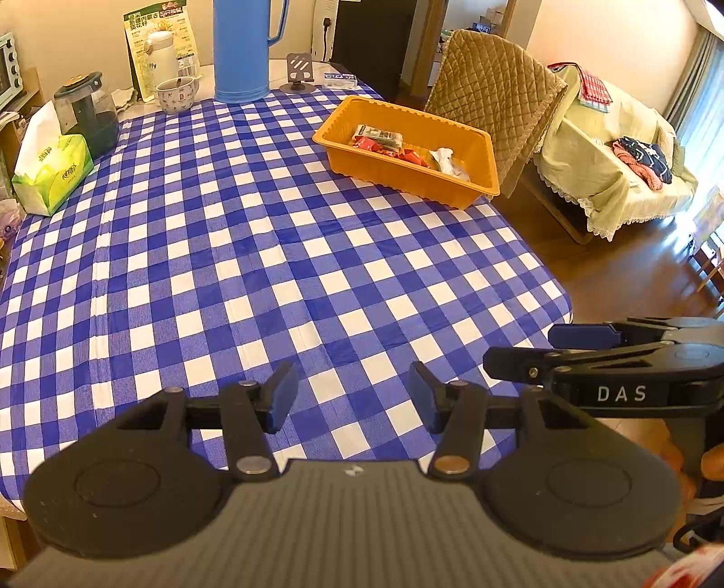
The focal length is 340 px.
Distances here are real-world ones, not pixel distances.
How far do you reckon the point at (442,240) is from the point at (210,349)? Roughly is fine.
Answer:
About 0.32 meters
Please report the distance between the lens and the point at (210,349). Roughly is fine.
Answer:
About 0.31 meters
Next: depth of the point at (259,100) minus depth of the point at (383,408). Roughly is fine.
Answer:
About 0.36 meters
